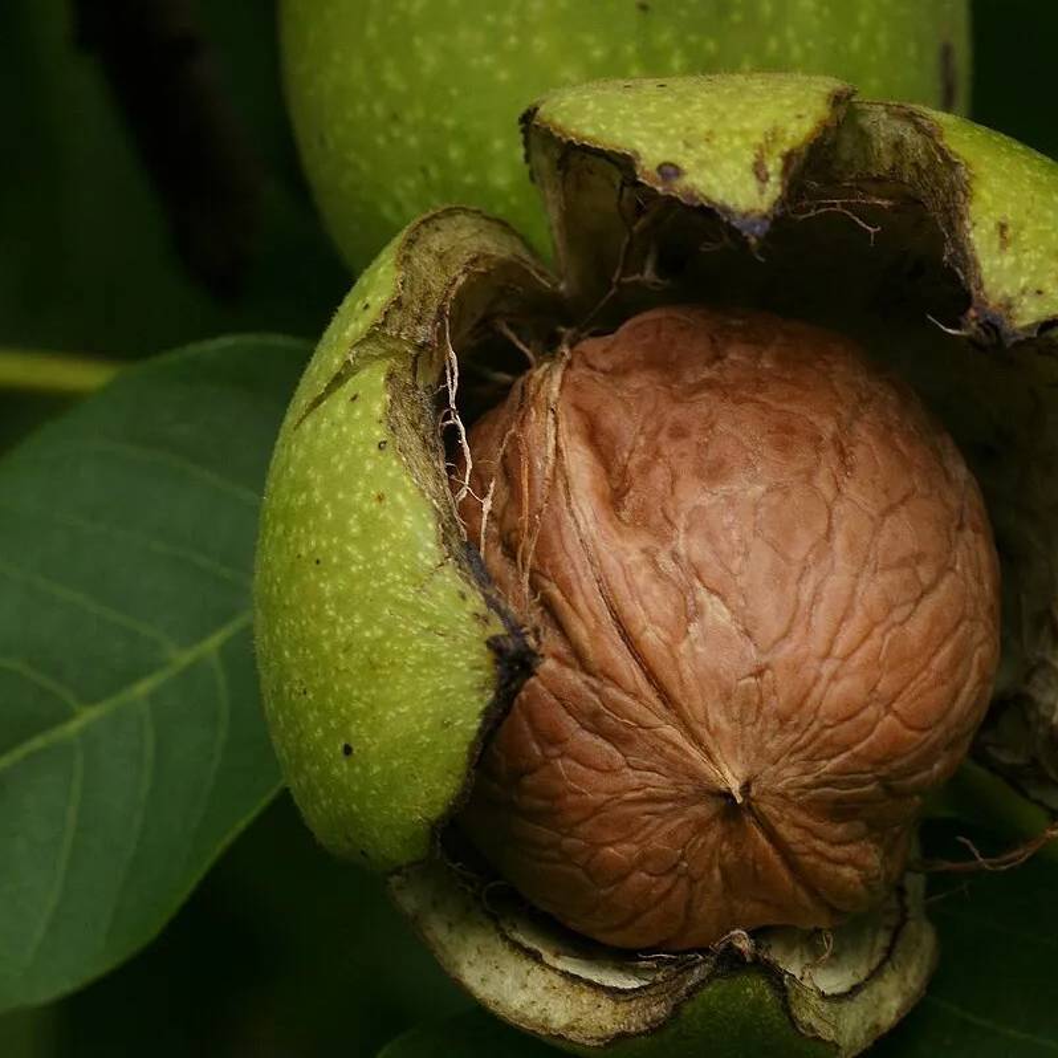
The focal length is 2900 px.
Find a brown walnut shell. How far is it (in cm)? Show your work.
Pixel: (721, 627)
Edges: (703, 941), (745, 312)
Span in the image = sqrt((745 - 703)^2 + (941 - 312)^2) = 630 px
Real span ≈ 3.6 cm
Depth = focal length * real span / span in the image = 2900 * 3.6 / 630 = 16.6 cm
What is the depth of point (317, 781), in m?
0.154
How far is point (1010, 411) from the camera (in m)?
0.183
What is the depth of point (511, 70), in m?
0.183
